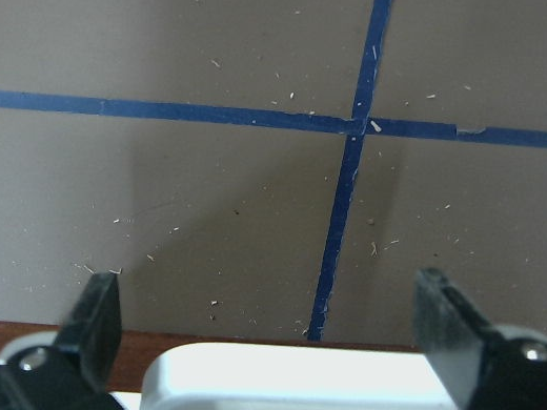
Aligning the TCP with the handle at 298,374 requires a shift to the right.
